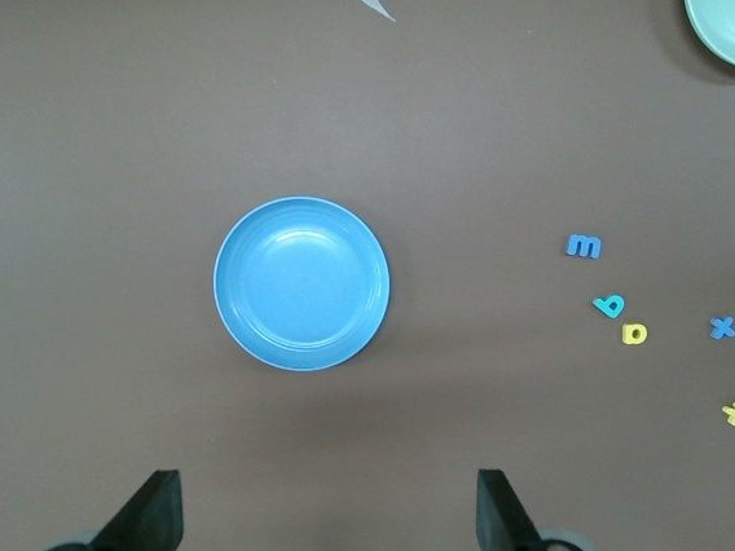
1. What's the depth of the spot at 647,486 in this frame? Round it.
It's roughly 61cm from the lens.
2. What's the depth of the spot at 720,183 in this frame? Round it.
It's roughly 58cm from the lens.
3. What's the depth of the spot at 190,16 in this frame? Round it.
It's roughly 56cm from the lens.
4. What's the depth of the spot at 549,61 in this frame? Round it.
It's roughly 56cm from the lens.
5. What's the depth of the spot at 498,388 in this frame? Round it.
It's roughly 60cm from the lens.
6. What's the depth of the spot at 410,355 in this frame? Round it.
It's roughly 60cm from the lens.
